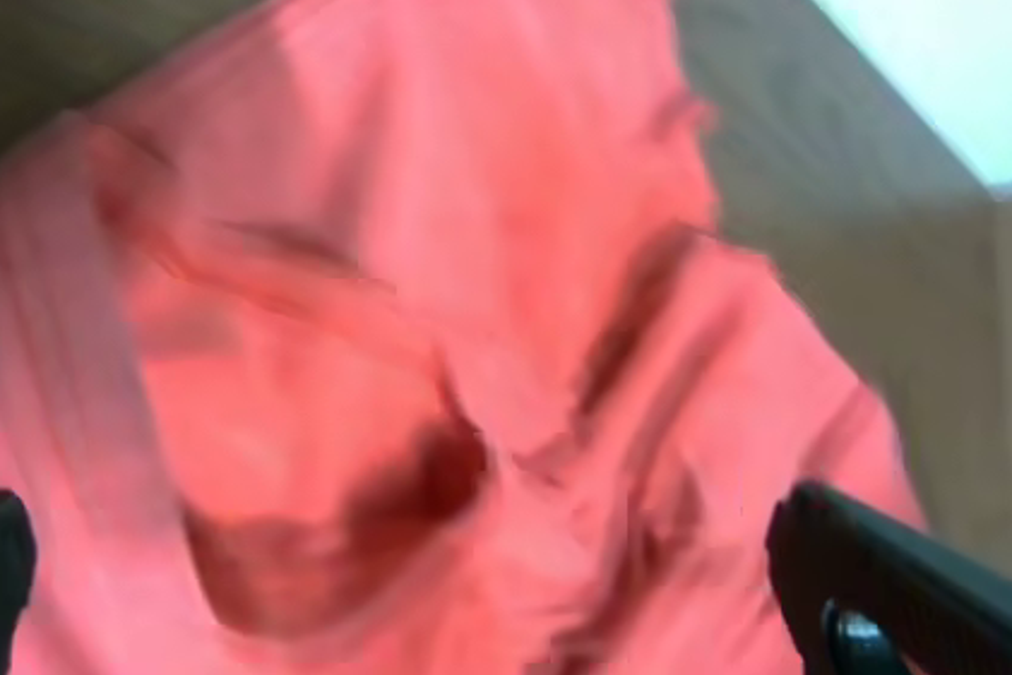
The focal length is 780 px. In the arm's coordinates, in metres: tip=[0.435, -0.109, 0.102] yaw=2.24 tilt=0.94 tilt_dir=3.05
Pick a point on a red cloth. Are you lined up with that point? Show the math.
Red cloth: at (366, 366)
Spot straight below the gripper: (105, 468)
Error right in the image ≈ 0.090 m
Error up in the image ≈ 0.023 m
Image right, in the arm's axes = (cos(yaw), sin(yaw)) = (cos(2.24), sin(2.24)) = (-0.620, 0.784)
Image up, in the arm's axes = (-sin(yaw), cos(yaw)) = (-0.784, -0.620)
Move = error right · image right + error up · image up = 0.090 · (-0.620, 0.784) + 0.023 · (-0.784, -0.620) = (-0.074, 0.056) m
Goal = tip + move = (0.435, -0.109) + (-0.074, 0.056) = (0.361, -0.053) m
Distance to move = √((-0.074)² + 0.056²) = 0.093 m
Lined up (within 0.02 m)? 0.093 ≥ 0.02, so no
